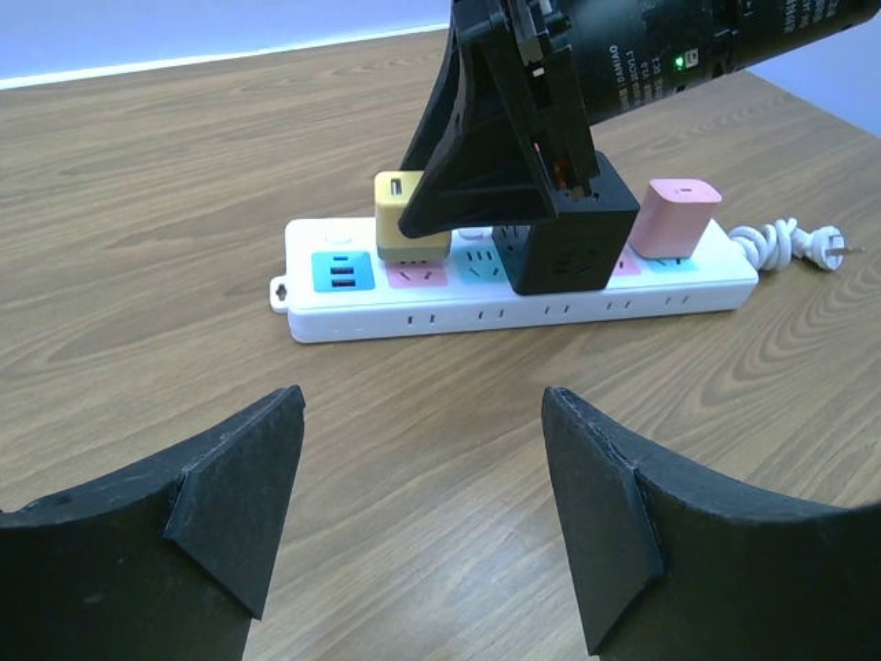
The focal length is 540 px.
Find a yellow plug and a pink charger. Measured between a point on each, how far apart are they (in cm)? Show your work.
Yellow plug: at (393, 186), depth ~ 27.4 cm
Pink charger: at (677, 210), depth ~ 31.9 cm
Offset across the image ~ 16.5 cm
Depth offset = 31.9 - 27.4 = 4.5 cm
Distance = sqrt(offset across the image**2 + depth offset**2) = sqrt(16.5**2 + 4.5**2) = 17.1 cm
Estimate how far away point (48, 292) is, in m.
0.307
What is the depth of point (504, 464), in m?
0.273
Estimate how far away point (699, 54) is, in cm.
19.1
